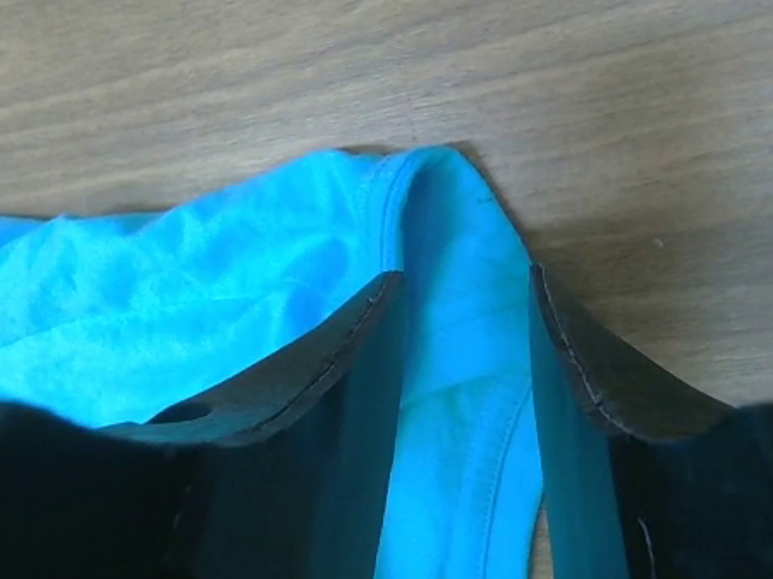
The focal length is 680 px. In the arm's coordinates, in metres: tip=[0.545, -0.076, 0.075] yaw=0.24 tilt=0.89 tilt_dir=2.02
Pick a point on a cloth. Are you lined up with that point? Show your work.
Cloth: at (102, 320)
Spot straight below the gripper: (505, 266)
Error right in the picture ≈ -0.128 m
Error up in the picture ≈ -0.018 m
Picture right, in the arm's axes = (cos(yaw), sin(yaw)) = (cos(0.24), sin(0.24)) = (0.971, 0.238)
Picture up, in the arm's axes = (-sin(yaw), cos(yaw)) = (-0.238, 0.971)
Move = error right × picture right + error up × picture up = -0.128 × (0.971, 0.238) + (-0.018) × (-0.238, 0.971) = (-0.120, -0.048) m
New position = tip + move = (0.545, -0.076) + (-0.120, -0.048) = (0.425, -0.124) m
Distance to move = √((-0.120)² + (-0.048)²) = 0.129 m
Lined up (within 0.02 m)? 0.129 ≥ 0.02, so no
